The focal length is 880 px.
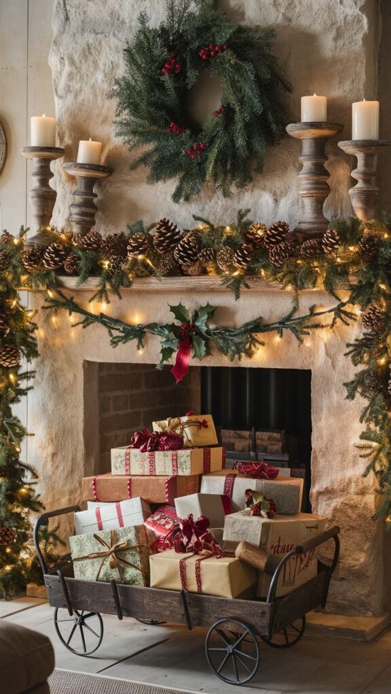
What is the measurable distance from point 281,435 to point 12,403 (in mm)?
1434

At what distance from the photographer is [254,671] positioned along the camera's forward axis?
3.25m

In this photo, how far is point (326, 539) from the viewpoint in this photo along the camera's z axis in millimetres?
3604

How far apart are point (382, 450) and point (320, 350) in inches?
21.0

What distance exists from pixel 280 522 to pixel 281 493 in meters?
0.23

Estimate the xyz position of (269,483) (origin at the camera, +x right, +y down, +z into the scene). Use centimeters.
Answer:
(31, 58, 374)

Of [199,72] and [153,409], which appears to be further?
[153,409]

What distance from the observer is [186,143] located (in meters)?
4.16

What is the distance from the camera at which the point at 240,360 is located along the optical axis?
13.5 ft

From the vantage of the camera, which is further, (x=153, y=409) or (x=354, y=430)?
(x=153, y=409)

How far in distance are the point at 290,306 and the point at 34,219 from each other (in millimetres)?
1454

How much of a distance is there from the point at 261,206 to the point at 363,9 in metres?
0.97

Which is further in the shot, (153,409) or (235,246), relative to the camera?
(153,409)

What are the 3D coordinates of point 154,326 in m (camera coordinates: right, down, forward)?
(-0.20, -0.10, 4.25)

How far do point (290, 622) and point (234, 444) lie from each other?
1.57 m

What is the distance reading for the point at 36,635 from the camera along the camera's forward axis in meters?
2.27

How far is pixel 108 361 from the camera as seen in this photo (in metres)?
4.46

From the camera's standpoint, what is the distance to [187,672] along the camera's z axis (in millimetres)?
3430

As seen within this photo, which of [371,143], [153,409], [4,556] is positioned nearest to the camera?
[371,143]

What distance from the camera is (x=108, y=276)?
165 inches

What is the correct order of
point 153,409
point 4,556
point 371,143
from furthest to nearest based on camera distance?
point 153,409 → point 4,556 → point 371,143

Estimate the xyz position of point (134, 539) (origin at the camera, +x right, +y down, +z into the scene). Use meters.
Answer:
(-0.25, 0.79, 3.58)

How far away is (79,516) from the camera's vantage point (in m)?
3.91
